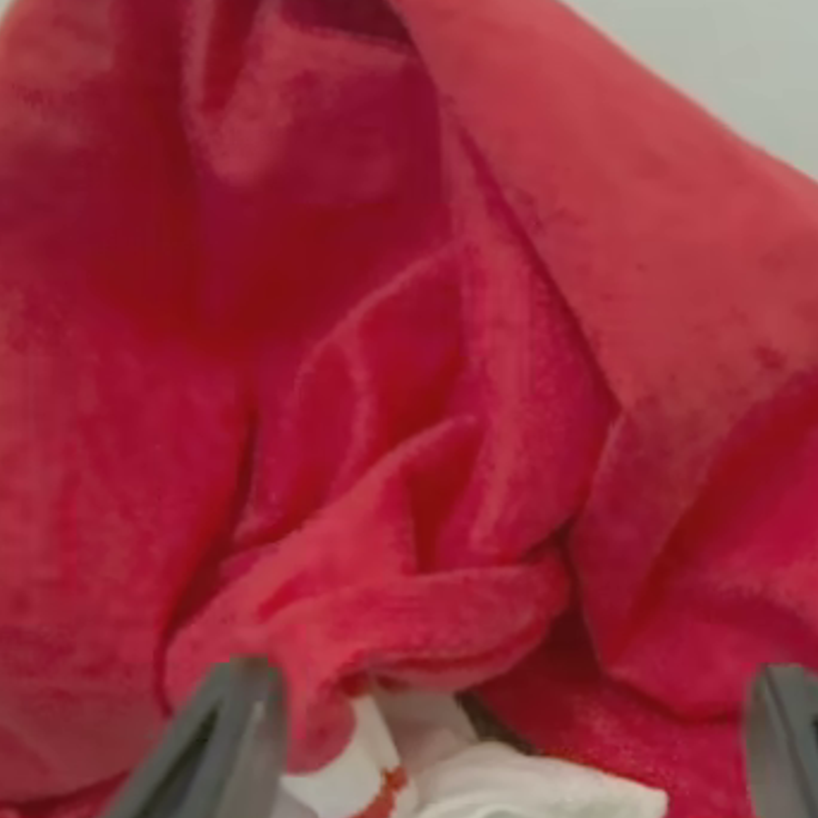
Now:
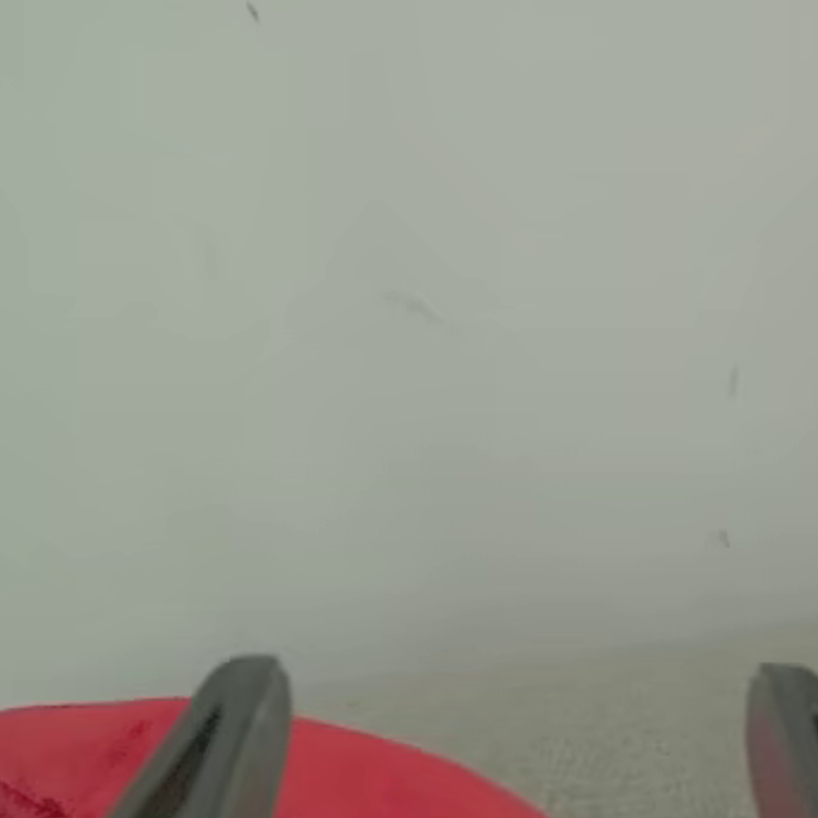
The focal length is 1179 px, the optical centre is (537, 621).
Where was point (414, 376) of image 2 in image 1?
out of view
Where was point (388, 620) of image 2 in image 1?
hidden
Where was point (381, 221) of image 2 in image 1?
out of view
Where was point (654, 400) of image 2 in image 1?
out of view
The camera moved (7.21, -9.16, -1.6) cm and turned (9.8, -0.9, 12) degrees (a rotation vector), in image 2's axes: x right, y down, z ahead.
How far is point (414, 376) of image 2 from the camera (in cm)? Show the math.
In image 1: out of view, so can't triangulate
Estimated depth ≈ 65.3 cm
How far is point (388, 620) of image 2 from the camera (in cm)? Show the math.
In image 1: hidden, so can't triangulate
Estimated depth ≈ 74.8 cm
